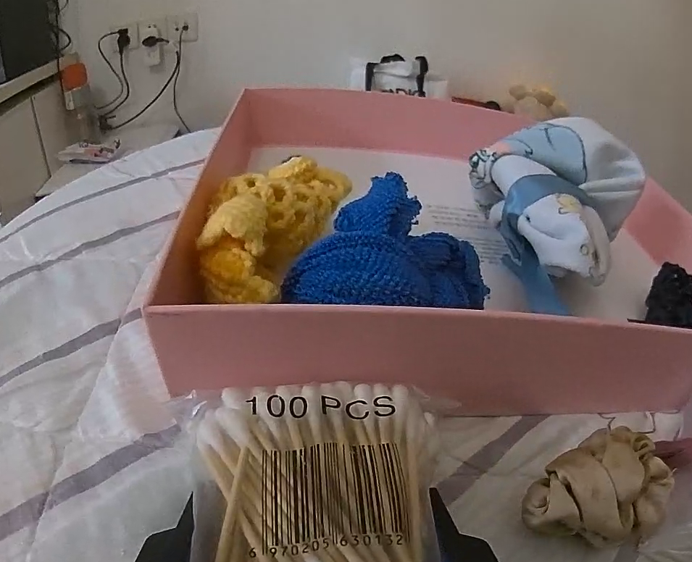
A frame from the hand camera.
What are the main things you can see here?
I can see a packet of cotton swabs, a pink box, yellow, blue and patterned pale bundles of material, a beige cloth bundle, a striped bed cover, and wall sockets with cables.
Camera-to-pixel (98,17) range (cm)?
130.9 cm
Length of the straight line joining the pink box at (459,353) and the bed quilt at (8,397) (cm)?
17.5 cm
Say the depth of the pink box at (459,353). [cm]
15.0 cm
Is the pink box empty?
No, the pink box has several things in it.
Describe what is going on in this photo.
A gripper holds a clear packet of cotton swabs in front of an open pink box on a bed with a striped cover. Several bundles of fabric or knitted material are in the box, and a beige bundle of cloth lies on the bed beside it. Plugged-in cables can be seen on the wall in the background.
